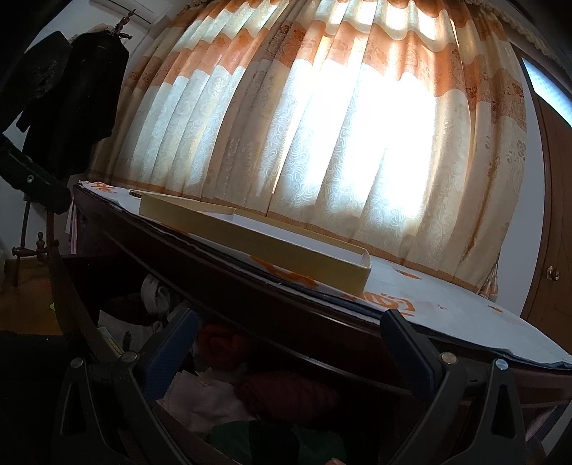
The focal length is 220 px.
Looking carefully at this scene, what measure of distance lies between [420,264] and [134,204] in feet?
2.430

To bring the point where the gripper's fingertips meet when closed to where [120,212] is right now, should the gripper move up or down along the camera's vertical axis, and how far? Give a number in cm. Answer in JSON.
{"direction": "up", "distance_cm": 8.4}

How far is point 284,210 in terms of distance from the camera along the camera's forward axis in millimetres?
729

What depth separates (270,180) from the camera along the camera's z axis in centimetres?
73.1

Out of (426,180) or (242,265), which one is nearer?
(242,265)

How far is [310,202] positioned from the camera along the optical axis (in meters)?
0.700

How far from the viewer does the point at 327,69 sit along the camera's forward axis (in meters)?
0.608

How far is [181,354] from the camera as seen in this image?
0.269ft

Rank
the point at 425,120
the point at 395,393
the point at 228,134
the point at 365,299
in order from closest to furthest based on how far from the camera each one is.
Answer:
the point at 395,393 → the point at 365,299 → the point at 425,120 → the point at 228,134

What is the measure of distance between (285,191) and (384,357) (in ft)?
2.133

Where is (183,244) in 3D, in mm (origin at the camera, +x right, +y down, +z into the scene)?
(-99, -2, 190)

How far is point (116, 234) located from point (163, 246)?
0.132 metres

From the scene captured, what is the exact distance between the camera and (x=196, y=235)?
0.199 meters

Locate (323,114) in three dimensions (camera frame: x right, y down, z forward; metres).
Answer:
(0.113, -0.444, 0.638)

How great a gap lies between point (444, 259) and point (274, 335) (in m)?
0.628

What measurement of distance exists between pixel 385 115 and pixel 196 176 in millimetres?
760

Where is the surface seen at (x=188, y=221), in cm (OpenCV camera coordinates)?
(-10.2, -2.6, 20.5)

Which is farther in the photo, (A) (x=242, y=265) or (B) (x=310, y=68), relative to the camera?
(B) (x=310, y=68)

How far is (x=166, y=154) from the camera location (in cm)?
82.8

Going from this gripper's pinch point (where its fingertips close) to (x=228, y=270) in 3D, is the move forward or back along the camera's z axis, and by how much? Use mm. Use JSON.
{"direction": "forward", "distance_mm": 39}

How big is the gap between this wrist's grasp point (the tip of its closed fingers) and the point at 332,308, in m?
0.034

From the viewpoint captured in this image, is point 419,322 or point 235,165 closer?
point 419,322

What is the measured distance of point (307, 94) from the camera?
0.656 m

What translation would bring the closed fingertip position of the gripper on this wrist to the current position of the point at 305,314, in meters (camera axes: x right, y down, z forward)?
(0.010, 0.009, 0.015)

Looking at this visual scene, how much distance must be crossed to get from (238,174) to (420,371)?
0.810 m

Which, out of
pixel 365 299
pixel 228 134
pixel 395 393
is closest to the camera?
pixel 395 393

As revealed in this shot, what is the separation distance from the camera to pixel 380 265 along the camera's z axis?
0.459m
